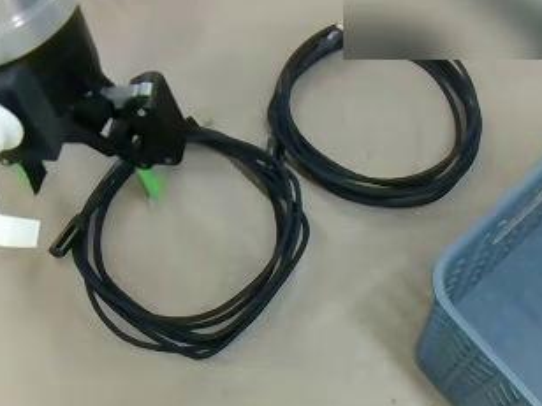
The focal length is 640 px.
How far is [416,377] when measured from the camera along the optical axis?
1.310ft

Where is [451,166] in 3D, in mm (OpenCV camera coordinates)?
(134, -29, 461)

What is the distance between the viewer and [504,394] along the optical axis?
29.4 centimetres

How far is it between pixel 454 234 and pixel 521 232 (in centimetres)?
5.5

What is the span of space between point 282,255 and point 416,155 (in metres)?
0.14

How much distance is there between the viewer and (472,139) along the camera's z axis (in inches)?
18.26

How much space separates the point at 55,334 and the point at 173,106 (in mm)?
181

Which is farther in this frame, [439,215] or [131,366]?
[439,215]

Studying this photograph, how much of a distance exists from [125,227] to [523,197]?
0.906 feet

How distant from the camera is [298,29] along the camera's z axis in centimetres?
54.3

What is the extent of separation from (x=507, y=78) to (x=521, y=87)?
14 millimetres

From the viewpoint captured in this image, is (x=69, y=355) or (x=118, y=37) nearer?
(x=69, y=355)

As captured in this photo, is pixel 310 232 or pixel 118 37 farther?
pixel 118 37

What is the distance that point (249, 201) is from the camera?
1.523 ft

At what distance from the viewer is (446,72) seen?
1.662 ft

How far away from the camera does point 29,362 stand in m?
0.41

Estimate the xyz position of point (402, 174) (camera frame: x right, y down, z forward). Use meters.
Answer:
(0.098, -0.022, 0.470)

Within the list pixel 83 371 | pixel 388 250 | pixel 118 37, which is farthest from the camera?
pixel 118 37

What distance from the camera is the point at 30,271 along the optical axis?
0.45m

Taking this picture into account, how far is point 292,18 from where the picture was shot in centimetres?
54.9

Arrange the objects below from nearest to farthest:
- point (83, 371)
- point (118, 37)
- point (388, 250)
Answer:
point (83, 371), point (388, 250), point (118, 37)

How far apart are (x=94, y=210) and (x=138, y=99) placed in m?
0.13

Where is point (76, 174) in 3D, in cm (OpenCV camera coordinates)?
(-15.1, -2.4, 48.1)
